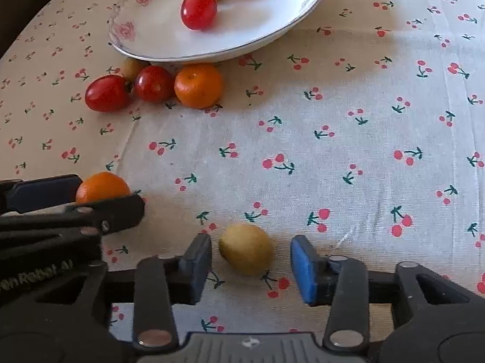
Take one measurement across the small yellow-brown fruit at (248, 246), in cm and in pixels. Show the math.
Actual size ~ 2.2 cm
Edge pixels: (230, 265), (264, 231)
Size in the image = sqrt((264 - 230)**2 + (265 - 231)**2) = 48 px
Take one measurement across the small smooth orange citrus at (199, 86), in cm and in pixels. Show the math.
Actual size ~ 3.4 cm
Edge pixels: (174, 86), (223, 86)
Size in the image = 223 - 174 = 49 px
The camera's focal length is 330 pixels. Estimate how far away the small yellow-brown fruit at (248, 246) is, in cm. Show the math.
Depth = focal length * actual size / size in the image = 330 * 2.2 / 48 = 15.1 cm
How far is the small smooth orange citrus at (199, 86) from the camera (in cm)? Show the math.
Depth = focal length * actual size / size in the image = 330 * 3.4 / 49 = 22.9 cm
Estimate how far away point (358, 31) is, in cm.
23.2
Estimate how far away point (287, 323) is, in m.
0.153
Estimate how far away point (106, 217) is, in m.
0.151
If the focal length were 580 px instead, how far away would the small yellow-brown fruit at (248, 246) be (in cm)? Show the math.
Depth = focal length * actual size / size in the image = 580 * 2.2 / 48 = 26.6 cm
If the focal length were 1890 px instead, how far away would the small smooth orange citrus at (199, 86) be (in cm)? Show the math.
Depth = focal length * actual size / size in the image = 1890 * 3.4 / 49 = 131.1 cm
